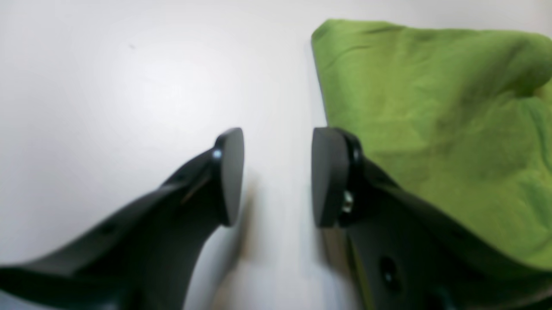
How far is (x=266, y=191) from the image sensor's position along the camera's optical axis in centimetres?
14.6

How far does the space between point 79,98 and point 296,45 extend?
0.472ft

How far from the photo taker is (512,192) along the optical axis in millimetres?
164

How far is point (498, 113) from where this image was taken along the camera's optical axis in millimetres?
176

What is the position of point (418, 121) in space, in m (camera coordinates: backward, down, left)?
(-0.156, -0.024, -0.091)

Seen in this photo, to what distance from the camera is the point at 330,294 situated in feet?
0.450

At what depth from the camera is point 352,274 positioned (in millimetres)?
142

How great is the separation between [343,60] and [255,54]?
2.41 inches

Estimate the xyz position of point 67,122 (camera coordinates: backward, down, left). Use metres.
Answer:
(-0.132, -0.020, 0.121)

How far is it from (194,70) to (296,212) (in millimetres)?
115

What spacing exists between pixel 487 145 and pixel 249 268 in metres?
0.186

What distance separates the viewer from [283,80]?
16.6 centimetres

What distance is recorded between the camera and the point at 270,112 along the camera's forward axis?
16.0 centimetres

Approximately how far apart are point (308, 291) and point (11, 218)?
16.0 centimetres

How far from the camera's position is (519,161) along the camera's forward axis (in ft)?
0.559

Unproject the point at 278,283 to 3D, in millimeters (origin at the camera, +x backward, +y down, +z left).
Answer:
(-132, 72, 1)

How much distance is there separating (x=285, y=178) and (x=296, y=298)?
2.73 inches

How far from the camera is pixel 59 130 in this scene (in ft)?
0.425
